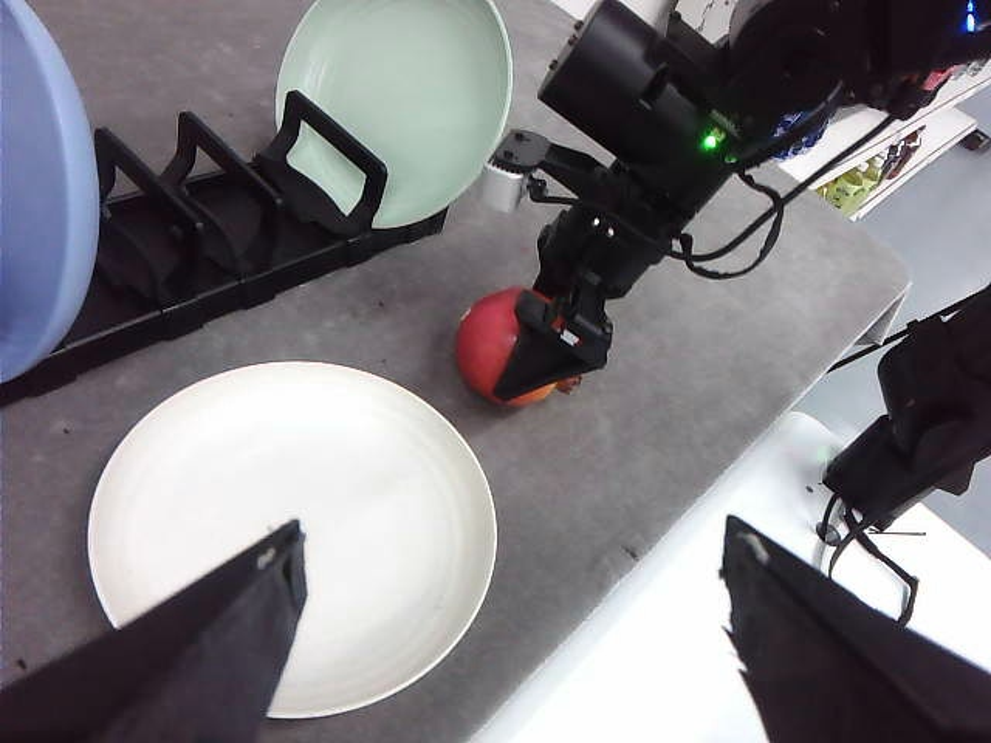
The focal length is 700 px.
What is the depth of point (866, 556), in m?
0.523
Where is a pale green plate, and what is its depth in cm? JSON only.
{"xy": [404, 101], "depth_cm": 55.4}
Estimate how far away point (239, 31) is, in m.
0.701
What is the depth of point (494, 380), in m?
0.460
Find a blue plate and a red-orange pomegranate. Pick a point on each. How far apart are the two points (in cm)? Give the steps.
Blue plate: at (31, 186), depth ≈ 35.7 cm
Red-orange pomegranate: at (493, 349), depth ≈ 45.6 cm
Difference in the image plane ≈ 24.3 cm
Depth difference = 45.6 − 35.7 = 9.9 cm
Straight-line distance = √(difference in the image plane² + depth difference²) = √(24.3² + 9.9²) = 26.2 cm
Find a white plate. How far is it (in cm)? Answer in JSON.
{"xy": [325, 480], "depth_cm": 40.9}
